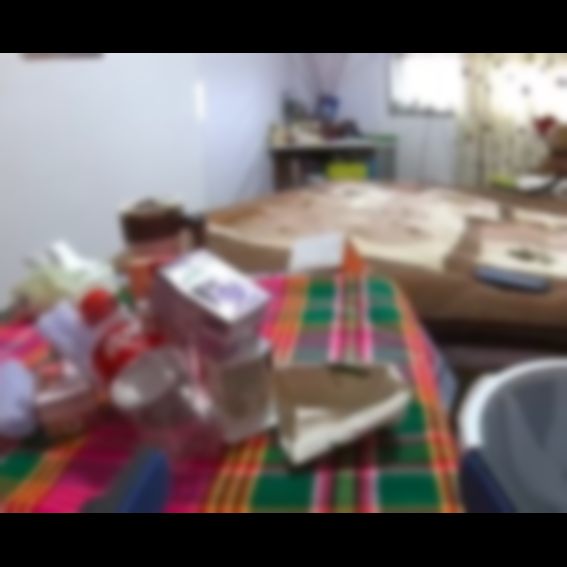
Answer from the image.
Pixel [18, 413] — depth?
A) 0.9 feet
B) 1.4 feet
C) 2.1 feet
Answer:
A)
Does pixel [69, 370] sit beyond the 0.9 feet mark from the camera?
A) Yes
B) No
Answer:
A)
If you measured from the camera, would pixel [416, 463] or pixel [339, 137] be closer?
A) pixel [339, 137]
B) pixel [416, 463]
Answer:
B)
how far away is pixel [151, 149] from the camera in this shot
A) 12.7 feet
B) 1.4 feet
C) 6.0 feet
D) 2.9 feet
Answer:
C)
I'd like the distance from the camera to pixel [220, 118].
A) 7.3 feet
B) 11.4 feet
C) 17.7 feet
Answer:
A)
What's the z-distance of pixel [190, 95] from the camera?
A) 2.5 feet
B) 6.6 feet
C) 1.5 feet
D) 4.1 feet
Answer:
B)
